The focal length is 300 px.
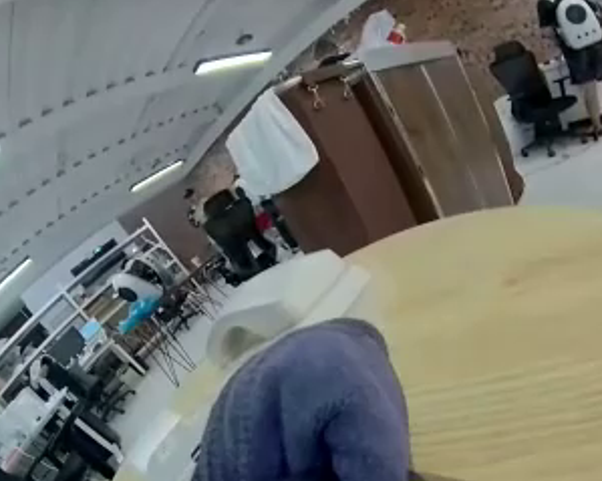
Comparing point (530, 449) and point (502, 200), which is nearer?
point (530, 449)

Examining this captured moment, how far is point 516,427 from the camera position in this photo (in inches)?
3.36

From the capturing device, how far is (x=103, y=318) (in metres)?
4.648

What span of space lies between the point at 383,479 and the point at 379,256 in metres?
0.302

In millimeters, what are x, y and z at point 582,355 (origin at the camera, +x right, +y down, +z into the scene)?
(124, 45, 91)

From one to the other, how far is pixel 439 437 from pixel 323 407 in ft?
0.221

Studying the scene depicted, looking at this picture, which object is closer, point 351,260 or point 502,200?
point 351,260

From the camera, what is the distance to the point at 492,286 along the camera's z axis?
176 mm

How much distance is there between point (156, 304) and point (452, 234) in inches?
95.57

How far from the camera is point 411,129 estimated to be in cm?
96.0

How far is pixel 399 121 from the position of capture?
933 mm

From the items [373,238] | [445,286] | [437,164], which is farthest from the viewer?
[437,164]

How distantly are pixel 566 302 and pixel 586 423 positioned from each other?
0.253 ft

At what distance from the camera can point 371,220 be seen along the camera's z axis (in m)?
0.851

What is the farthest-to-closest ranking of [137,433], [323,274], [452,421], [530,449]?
[137,433], [323,274], [452,421], [530,449]

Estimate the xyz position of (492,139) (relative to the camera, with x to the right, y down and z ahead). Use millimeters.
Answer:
(898, -547, 1323)

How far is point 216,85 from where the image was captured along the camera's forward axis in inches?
184.64

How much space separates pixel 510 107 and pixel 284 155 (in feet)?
9.822

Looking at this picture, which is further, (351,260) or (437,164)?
(437,164)

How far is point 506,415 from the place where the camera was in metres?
0.093

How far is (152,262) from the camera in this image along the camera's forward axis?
8.758 feet

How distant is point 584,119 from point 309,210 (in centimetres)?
313.4

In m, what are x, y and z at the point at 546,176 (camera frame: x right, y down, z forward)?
(1.770, -0.596, 1.844)
